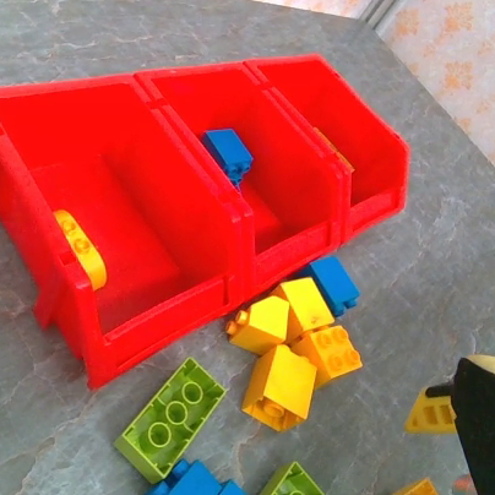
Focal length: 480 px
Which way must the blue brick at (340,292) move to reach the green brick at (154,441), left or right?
left
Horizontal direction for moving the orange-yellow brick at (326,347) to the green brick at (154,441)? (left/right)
left
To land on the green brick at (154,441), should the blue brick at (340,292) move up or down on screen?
down
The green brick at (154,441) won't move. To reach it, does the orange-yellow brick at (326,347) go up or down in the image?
down
